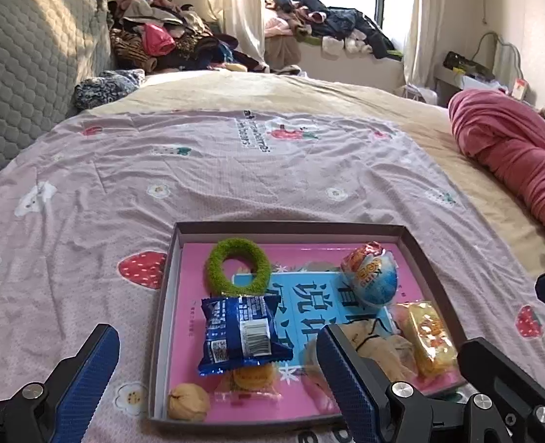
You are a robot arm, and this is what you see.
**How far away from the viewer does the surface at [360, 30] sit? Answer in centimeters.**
~230.6 centimeters

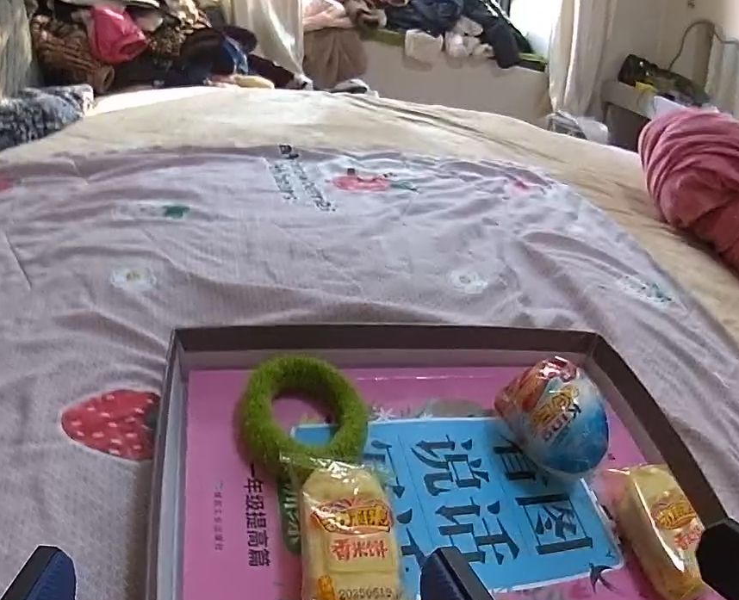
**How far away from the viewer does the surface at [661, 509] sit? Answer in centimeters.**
~23.8 centimeters

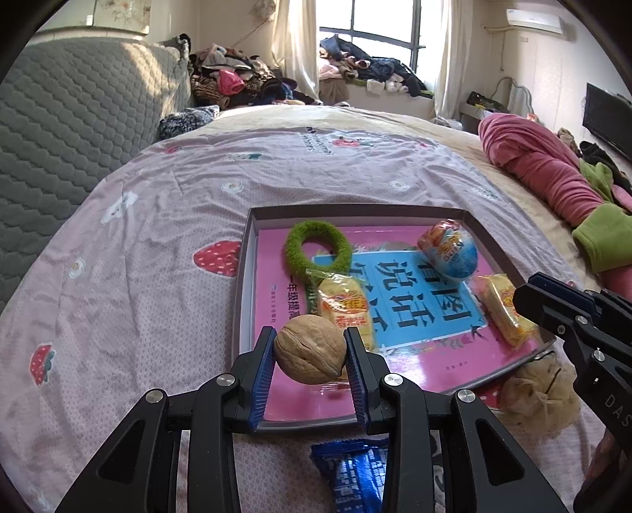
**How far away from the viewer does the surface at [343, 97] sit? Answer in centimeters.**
~202.4 centimeters

